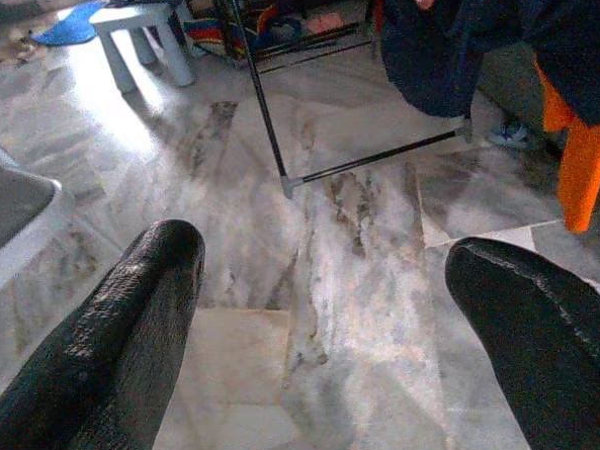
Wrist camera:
Question: At what distance from the camera does the spot at pixel 303,428 appear?
Answer: 28.8 in

Question: At what distance from the camera does the spot at pixel 321,218 appear?
Answer: 40.7 in

Question: At what distance from the camera does the spot at pixel 571,152 appear?
Answer: 23.0 in

Question: At what distance from the camera does the spot at pixel 180,346 appear?
Answer: 3.5 in

Question: At what distance from the camera does the spot at pixel 242,186 appear?
Answer: 45.5 in

Question: At what distance from the camera does the spot at pixel 209,145 appear?
Answer: 51.4 in

